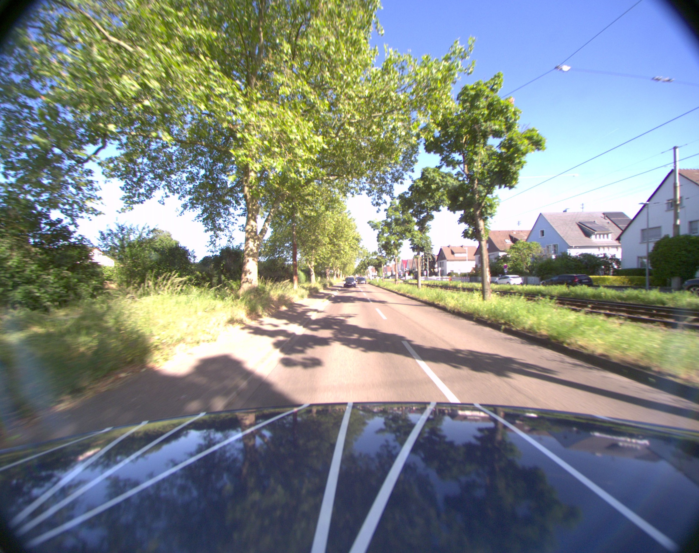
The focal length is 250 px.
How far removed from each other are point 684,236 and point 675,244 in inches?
38.8

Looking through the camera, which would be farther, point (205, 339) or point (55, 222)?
point (55, 222)

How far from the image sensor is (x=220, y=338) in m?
6.30

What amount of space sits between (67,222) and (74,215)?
17.6 inches

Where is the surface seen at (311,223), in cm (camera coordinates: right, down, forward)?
(-445, -616, 2741)

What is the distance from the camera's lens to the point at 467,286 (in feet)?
90.8

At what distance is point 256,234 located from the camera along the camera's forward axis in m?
11.4

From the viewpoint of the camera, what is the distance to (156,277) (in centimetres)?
1413

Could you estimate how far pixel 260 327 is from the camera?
802 centimetres

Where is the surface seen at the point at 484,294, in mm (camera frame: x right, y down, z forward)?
(5322, 598, 9767)

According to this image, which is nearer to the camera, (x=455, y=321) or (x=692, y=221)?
(x=455, y=321)

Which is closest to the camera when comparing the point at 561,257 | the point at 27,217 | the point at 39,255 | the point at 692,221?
the point at 27,217

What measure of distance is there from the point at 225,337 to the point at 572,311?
567 inches

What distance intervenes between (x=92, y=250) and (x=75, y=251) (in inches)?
19.6

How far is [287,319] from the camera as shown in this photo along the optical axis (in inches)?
380

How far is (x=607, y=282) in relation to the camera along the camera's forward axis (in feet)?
78.7

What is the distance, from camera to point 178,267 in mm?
14511

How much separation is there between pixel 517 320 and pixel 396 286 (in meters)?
19.0

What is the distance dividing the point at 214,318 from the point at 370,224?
22.8 metres

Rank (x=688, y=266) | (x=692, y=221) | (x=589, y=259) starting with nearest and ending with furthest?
(x=688, y=266), (x=692, y=221), (x=589, y=259)

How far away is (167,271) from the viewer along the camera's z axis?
14.2 m

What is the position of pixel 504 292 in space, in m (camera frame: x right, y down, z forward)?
(13.25, 1.11, 21.13)

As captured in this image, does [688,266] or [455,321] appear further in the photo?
[688,266]
